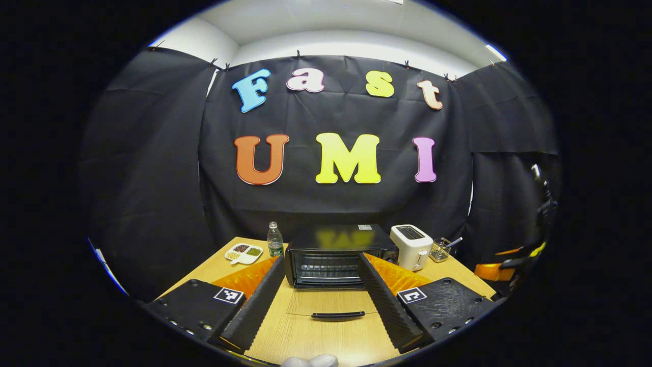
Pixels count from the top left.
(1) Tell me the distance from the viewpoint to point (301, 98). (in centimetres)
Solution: 77.0 cm
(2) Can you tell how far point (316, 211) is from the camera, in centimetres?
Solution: 78.7 cm
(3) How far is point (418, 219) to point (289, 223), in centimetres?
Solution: 71.9 cm
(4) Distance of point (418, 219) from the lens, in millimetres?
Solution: 806 mm
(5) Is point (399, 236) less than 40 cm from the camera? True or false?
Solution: false
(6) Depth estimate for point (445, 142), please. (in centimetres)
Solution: 75.0 cm
